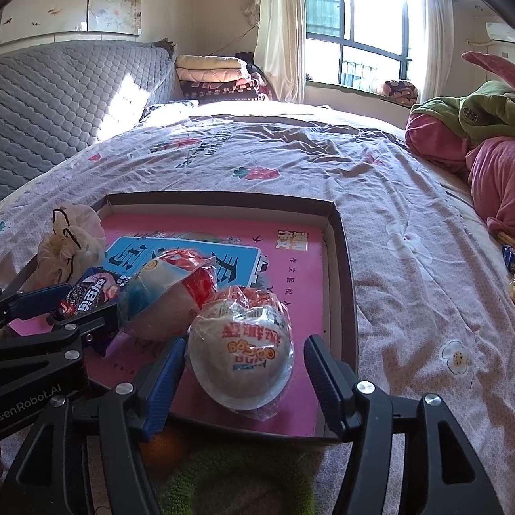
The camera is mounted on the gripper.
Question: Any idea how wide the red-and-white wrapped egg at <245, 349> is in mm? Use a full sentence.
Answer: The width across the red-and-white wrapped egg at <245, 349> works out to 48 mm.

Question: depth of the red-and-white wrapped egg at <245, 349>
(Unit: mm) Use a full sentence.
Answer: The depth at the red-and-white wrapped egg at <245, 349> is 95 mm.

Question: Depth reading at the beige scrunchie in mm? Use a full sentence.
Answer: The beige scrunchie has a depth from the camera of 189 mm.

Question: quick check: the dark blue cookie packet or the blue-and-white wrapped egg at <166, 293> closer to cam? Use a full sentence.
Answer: Looking at the dark blue cookie packet and the blue-and-white wrapped egg at <166, 293>, the camera sits closer to the blue-and-white wrapped egg.

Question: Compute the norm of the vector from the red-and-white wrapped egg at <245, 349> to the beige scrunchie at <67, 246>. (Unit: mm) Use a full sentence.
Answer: The Euclidean distance from the red-and-white wrapped egg at <245, 349> to the beige scrunchie measures 206 mm.

